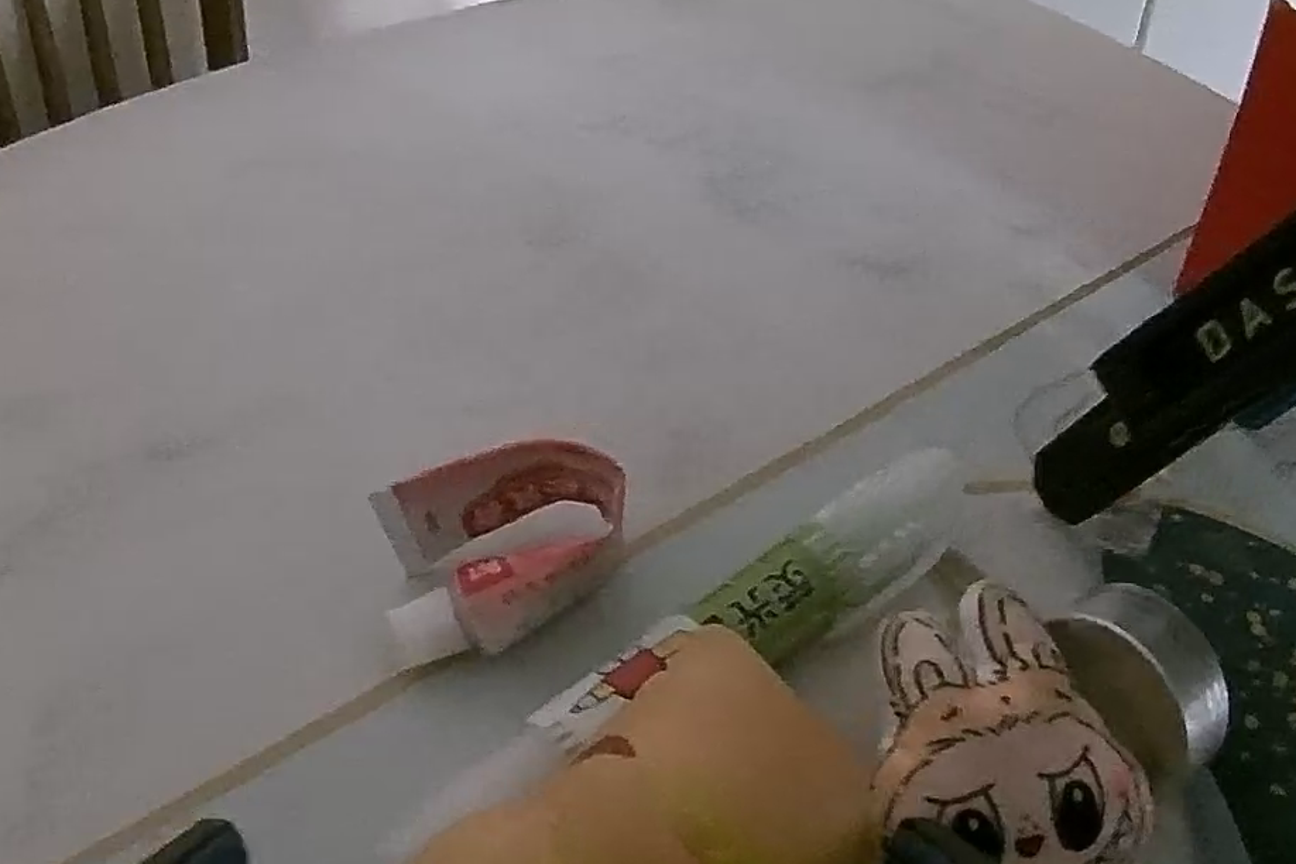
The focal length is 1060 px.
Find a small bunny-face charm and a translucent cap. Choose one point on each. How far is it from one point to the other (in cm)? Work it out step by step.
Small bunny-face charm: pixel (1017, 770), depth ≈ 15.4 cm
Translucent cap: pixel (901, 510), depth ≈ 20.7 cm
Difference across the image ≈ 4.4 cm
Depth difference = 20.7 - 15.4 = 5.3 cm
Straight-line distance = √(difference across the image² + depth difference²) = √(4.4² + 5.3²) = 6.9 cm
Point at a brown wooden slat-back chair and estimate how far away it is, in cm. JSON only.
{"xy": [14, 7], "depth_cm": 77.6}
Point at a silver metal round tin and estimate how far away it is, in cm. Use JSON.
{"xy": [1151, 678], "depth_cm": 16.4}
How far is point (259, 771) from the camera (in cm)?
18.3
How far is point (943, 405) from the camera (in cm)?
25.1
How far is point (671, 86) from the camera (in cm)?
37.0
